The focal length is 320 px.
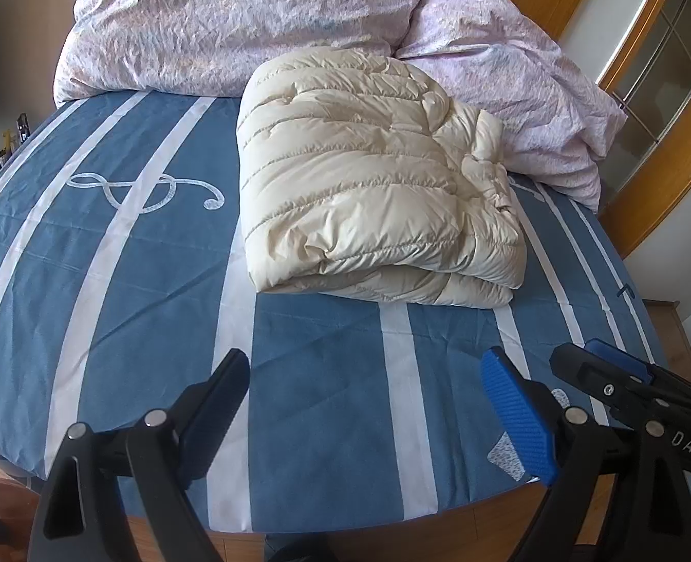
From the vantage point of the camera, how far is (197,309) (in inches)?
8.44

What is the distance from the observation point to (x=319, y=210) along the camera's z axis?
7.66 inches

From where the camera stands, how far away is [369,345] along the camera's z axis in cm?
24.0

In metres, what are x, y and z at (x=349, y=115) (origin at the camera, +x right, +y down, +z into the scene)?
(0.001, -0.147, 0.254)

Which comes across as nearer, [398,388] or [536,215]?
[398,388]

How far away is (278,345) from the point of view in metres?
0.22

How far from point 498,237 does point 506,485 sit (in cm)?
20.6

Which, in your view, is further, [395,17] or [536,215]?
[536,215]

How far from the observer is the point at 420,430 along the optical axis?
20.9 cm

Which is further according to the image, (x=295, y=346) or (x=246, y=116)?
(x=246, y=116)

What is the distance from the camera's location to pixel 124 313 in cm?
19.7

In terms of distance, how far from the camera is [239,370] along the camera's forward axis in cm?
10.2

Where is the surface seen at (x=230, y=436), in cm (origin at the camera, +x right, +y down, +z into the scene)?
(-7.4, 9.9, 17.4)

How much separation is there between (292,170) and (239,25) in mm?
355

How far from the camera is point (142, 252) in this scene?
231 millimetres

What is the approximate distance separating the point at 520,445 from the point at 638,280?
1.89 metres

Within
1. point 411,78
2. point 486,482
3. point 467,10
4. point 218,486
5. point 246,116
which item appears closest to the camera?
point 218,486

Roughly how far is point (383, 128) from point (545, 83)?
40.9 cm

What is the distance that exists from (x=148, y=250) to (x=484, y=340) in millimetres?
315

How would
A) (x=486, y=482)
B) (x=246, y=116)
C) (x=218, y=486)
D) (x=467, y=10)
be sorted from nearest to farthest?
(x=218, y=486) → (x=486, y=482) → (x=246, y=116) → (x=467, y=10)

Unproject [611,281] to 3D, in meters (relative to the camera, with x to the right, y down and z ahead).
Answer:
(0.500, 0.006, 0.439)

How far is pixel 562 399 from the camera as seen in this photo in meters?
0.26

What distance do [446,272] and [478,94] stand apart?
376 mm
